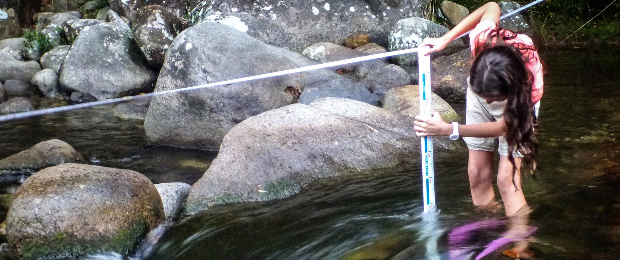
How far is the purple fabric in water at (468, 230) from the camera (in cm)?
281.8
